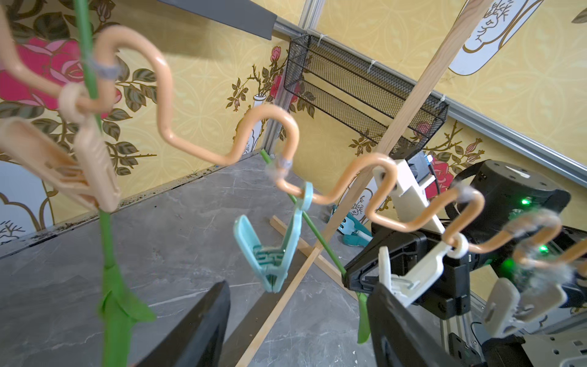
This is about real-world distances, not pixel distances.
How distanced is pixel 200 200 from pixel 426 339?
0.53m

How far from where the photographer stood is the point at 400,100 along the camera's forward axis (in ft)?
1.85

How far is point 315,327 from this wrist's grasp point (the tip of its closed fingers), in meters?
0.37

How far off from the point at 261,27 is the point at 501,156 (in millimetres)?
642

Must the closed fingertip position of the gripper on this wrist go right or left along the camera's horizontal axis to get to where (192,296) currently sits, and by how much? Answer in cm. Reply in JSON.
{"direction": "left", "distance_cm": 17.8}

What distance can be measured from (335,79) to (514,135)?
46.1 cm

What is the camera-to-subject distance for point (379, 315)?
0.08 m

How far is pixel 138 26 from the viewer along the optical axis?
0.32m

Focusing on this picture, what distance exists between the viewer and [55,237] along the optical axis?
34.3cm

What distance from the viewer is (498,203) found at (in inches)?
7.99

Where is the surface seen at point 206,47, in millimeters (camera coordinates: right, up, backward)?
(-188, 258, -434)

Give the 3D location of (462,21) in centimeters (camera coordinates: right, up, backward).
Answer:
(20.6, 17.9, -25.1)

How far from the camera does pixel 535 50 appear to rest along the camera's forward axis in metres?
0.45

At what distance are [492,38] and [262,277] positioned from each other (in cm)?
69.5

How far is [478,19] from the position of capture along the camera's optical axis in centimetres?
24.4

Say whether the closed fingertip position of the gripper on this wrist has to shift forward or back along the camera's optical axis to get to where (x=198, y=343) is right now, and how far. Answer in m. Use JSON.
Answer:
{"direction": "back", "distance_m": 0.028}

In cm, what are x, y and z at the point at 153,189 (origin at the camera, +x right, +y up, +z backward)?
(-33.8, -2.6, -48.8)

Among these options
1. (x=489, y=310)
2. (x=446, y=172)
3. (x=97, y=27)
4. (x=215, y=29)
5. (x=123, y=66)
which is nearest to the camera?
(x=489, y=310)

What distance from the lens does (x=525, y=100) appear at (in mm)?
476

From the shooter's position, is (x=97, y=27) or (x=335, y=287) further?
(x=335, y=287)

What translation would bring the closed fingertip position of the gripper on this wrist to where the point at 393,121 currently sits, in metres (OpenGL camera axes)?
(0.157, 0.133, -0.229)

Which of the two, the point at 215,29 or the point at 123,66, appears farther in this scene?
the point at 215,29

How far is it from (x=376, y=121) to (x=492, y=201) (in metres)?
0.47

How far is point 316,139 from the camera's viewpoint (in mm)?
762

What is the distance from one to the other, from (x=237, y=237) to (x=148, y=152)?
46.0 cm

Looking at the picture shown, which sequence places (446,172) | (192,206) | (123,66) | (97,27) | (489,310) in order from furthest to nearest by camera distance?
1. (446,172)
2. (192,206)
3. (123,66)
4. (97,27)
5. (489,310)

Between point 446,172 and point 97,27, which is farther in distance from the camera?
point 446,172
